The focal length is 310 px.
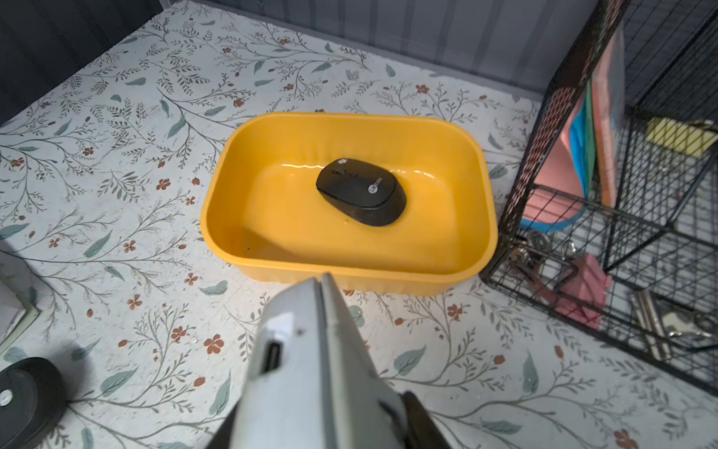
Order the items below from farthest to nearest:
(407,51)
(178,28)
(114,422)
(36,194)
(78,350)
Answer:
1. (178,28)
2. (407,51)
3. (36,194)
4. (78,350)
5. (114,422)

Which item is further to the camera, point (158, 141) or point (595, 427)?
point (158, 141)

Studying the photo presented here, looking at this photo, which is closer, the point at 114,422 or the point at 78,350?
the point at 114,422

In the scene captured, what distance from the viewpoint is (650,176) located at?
371 millimetres

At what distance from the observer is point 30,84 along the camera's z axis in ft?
1.475

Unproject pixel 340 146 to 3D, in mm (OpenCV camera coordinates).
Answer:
(-21, -75, 321)

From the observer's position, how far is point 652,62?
14.69 inches

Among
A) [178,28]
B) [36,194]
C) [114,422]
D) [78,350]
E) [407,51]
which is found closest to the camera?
[114,422]

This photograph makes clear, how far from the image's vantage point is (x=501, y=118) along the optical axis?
0.423 metres

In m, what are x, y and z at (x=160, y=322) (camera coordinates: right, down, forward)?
(-0.186, 0.085, 0.271)

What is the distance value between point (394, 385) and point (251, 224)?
20.0cm

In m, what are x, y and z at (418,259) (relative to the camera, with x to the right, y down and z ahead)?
(0.056, 0.032, 0.308)

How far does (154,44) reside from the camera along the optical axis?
505 millimetres

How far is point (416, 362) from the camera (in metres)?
0.265

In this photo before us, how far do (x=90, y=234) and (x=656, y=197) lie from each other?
0.609 meters

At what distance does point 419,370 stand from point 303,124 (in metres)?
0.236

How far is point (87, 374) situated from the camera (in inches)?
9.68

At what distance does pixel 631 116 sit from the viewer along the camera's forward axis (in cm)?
41.4

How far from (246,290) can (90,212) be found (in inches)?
8.50

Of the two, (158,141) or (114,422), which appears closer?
(114,422)

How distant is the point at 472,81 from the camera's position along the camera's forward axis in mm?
468

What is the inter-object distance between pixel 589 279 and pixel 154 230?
1.381 feet

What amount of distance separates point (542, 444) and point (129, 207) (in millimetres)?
446
